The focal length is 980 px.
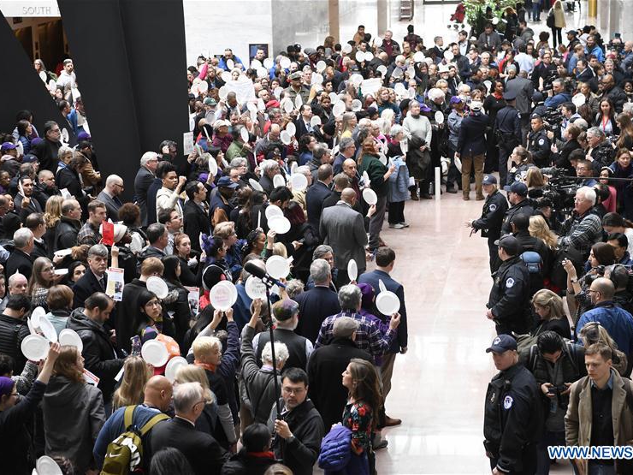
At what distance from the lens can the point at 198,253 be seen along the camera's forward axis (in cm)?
1032

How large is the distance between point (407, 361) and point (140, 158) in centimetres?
504

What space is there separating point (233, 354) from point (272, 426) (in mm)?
828

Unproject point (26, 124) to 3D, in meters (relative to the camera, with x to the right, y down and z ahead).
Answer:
(-4.34, -1.69, 14.62)

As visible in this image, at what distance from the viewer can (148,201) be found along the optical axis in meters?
11.9

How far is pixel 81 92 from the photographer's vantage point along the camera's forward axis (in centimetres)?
1300

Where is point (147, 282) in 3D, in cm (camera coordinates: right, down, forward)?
(-138, 36, 796)

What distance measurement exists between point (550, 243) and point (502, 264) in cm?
87

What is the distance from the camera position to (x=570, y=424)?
6.74m

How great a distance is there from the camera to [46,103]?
16433 millimetres

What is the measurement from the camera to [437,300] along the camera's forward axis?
12476mm

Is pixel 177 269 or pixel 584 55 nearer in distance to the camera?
pixel 177 269

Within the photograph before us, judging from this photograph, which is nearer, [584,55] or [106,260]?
[106,260]

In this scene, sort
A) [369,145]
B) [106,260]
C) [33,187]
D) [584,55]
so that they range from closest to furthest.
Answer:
[106,260], [33,187], [369,145], [584,55]

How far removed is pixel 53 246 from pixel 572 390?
5.68 m

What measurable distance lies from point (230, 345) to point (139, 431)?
1.61m

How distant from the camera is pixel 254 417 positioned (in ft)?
23.7

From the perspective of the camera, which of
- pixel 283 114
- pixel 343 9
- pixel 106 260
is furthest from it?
pixel 343 9

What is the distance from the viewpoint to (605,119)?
50.7 ft

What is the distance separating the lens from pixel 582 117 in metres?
15.6

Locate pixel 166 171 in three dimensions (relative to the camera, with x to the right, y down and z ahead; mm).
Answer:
(-1738, -763, 11313)

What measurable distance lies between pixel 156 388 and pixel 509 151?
1191 cm

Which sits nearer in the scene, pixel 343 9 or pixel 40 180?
pixel 40 180
